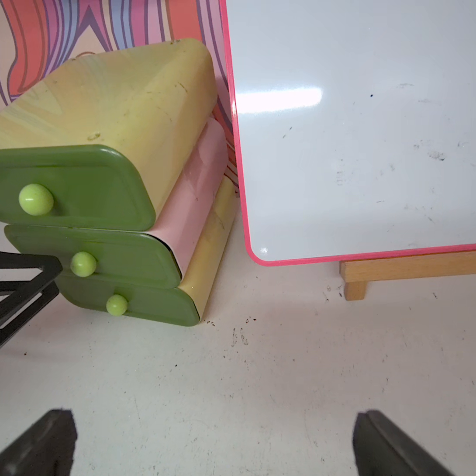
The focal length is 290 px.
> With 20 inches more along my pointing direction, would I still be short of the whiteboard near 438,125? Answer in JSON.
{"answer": false}
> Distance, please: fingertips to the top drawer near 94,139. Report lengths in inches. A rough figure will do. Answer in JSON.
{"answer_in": 8}
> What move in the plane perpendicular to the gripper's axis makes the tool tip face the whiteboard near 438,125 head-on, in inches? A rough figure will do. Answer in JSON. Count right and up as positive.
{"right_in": 8, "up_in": 3}
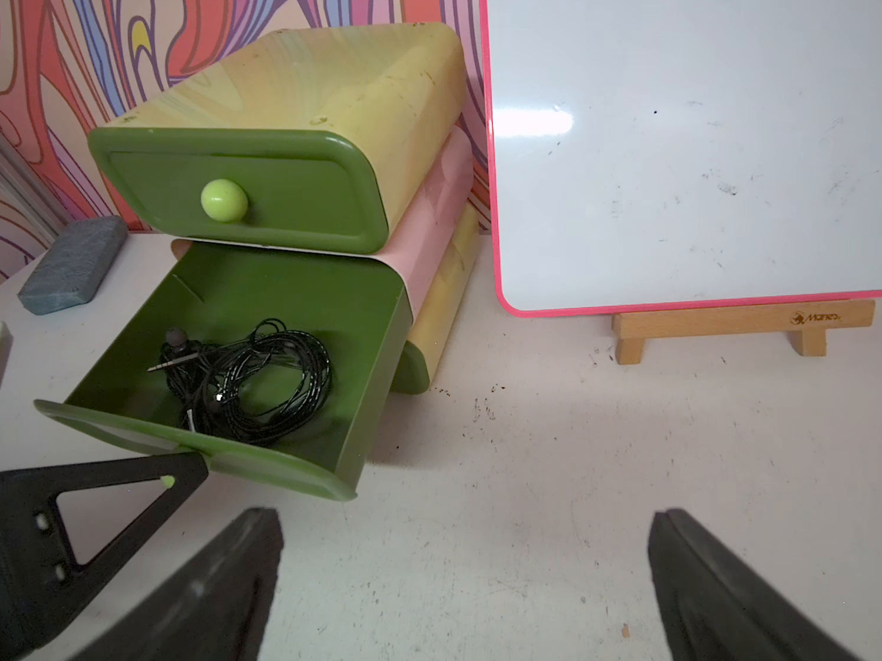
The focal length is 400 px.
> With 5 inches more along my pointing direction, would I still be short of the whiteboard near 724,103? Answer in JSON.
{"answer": true}
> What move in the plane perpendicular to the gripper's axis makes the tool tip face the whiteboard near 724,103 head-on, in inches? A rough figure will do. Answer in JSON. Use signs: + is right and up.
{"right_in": 7, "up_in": 3}
